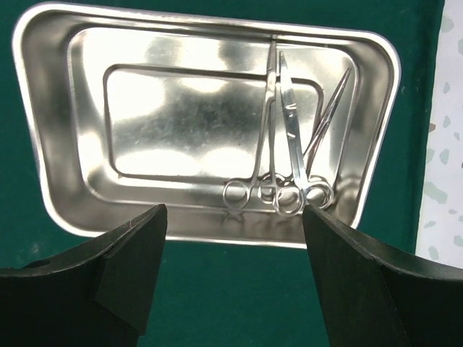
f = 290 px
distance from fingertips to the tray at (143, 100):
5.2 inches
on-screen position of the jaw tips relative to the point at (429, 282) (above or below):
above
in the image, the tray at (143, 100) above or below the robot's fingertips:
above
